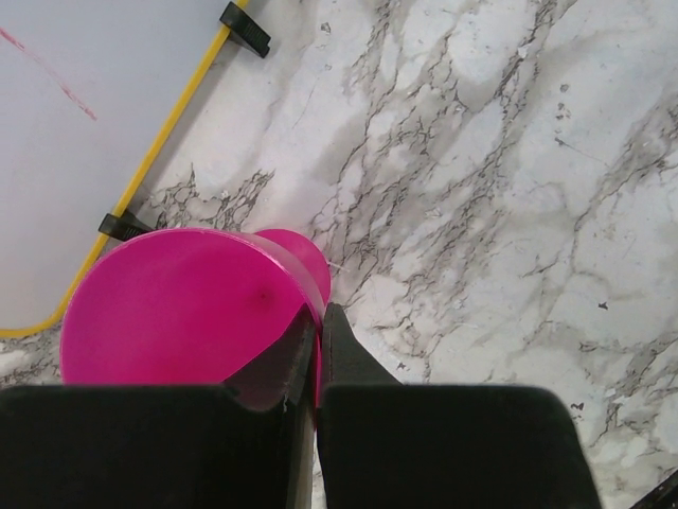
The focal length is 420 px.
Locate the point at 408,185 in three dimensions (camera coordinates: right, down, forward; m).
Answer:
(0.046, -0.052, 0.292)

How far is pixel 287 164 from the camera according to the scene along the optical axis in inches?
11.49

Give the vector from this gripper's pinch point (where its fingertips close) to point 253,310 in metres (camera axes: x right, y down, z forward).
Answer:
(-0.031, 0.003, 0.030)

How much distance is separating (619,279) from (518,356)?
0.091 m

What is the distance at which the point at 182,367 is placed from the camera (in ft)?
0.531

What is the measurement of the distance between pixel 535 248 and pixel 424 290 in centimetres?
8.4

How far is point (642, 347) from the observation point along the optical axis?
30.4cm

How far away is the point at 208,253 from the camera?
0.512 feet

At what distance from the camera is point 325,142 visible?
0.289 meters

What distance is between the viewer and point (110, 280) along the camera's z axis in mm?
132

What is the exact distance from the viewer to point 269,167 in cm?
29.3

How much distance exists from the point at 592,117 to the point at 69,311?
320mm

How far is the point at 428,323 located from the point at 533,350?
81 mm

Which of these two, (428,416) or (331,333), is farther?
(331,333)

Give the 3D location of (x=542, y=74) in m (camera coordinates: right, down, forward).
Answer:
(0.136, -0.125, 0.279)

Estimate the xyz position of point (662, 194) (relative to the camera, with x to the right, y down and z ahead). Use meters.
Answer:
(0.225, -0.046, 0.288)

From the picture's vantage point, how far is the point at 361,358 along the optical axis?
0.305ft

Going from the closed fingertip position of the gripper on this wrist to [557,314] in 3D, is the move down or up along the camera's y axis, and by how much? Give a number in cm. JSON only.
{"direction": "down", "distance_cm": 2.1}

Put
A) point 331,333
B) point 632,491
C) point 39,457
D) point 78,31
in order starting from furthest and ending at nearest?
point 632,491 > point 78,31 > point 331,333 > point 39,457

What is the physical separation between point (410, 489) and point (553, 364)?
1.061 feet

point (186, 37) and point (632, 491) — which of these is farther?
point (632, 491)

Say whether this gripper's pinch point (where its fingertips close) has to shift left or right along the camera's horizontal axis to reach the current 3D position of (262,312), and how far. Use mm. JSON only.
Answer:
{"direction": "left", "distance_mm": 28}

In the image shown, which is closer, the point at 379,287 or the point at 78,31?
the point at 78,31

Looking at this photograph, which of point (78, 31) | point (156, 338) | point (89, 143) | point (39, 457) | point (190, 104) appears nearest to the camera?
point (39, 457)

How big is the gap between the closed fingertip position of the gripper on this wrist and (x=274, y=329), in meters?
0.040

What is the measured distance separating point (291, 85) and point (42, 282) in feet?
0.688

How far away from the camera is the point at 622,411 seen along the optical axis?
31.1 cm
